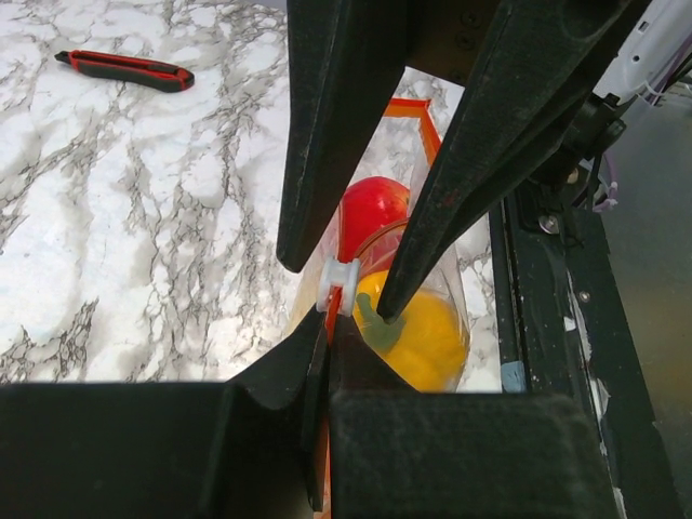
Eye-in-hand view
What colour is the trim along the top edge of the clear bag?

The trim is orange.

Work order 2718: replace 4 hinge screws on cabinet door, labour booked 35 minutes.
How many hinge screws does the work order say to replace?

4 screws

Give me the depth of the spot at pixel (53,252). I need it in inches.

Estimated at 15.2 inches.

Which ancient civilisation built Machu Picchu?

The Inca

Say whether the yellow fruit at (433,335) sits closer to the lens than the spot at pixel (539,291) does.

yes

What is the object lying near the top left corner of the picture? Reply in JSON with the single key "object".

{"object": "utility knife"}

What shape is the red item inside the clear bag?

The part of it that can be seen looks rounded.

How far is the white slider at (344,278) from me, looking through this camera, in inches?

Approximately 4.6 inches.

